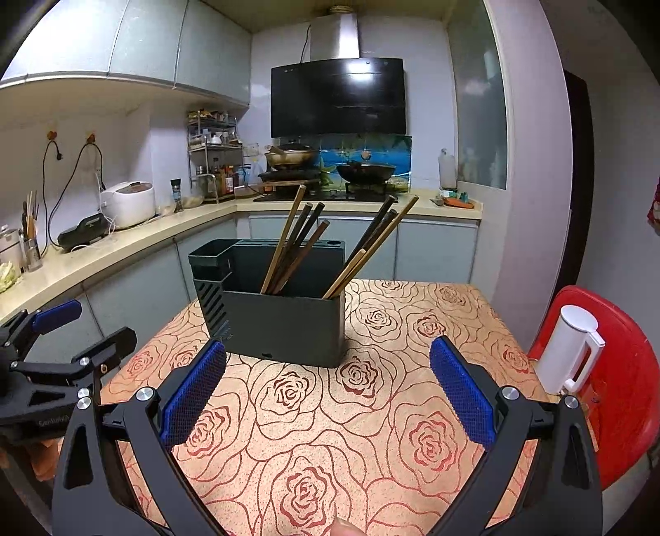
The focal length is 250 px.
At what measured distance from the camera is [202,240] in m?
0.996

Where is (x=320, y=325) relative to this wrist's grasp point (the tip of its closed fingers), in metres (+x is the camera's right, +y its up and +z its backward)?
(-0.010, -0.031, -0.181)

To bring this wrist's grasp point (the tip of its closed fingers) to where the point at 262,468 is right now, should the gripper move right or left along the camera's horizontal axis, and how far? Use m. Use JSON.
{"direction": "left", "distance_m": 0.067}

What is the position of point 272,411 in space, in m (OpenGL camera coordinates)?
(-0.066, -0.169, -0.268)

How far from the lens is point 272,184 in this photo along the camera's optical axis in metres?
1.212

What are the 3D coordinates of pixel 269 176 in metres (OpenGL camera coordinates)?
(-0.310, 0.506, -1.274)

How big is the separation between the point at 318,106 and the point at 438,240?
3.463 feet

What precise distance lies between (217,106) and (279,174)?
714 millimetres

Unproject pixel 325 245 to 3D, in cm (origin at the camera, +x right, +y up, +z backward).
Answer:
(-0.3, 3.1, -31.9)

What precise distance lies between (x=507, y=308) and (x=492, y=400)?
1.011 metres

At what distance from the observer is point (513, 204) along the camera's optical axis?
0.683 meters

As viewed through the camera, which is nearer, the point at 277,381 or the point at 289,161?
the point at 277,381

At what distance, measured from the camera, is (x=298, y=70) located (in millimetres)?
1229

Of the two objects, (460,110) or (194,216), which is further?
(460,110)

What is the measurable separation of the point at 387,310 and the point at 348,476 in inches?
12.80

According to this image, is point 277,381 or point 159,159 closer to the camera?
point 277,381

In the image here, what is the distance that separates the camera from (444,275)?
1117 millimetres

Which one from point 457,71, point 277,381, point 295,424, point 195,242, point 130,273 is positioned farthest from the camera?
point 457,71

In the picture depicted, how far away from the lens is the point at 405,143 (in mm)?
1403

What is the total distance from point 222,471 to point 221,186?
4.929 feet

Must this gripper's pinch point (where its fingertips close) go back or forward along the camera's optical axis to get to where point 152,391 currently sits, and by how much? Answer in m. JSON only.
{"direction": "back", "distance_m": 0.066}

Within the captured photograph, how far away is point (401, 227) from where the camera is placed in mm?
1080

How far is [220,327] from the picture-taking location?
13.72 inches

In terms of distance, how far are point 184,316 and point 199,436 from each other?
0.296 meters

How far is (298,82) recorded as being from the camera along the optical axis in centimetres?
126.5

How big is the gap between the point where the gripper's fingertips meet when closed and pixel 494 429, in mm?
92

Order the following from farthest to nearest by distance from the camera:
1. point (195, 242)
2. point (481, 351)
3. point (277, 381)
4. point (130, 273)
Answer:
point (195, 242)
point (130, 273)
point (481, 351)
point (277, 381)
